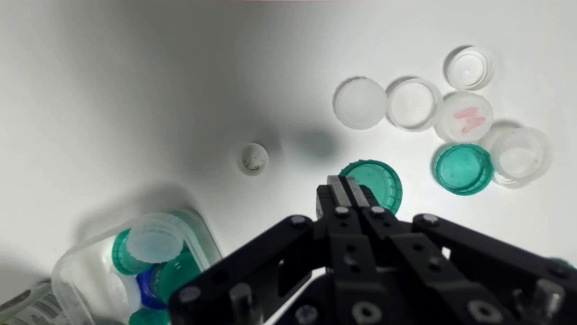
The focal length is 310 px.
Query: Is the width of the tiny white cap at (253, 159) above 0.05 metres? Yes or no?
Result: No.
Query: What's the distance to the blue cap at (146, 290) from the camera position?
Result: Approx. 0.263 metres.
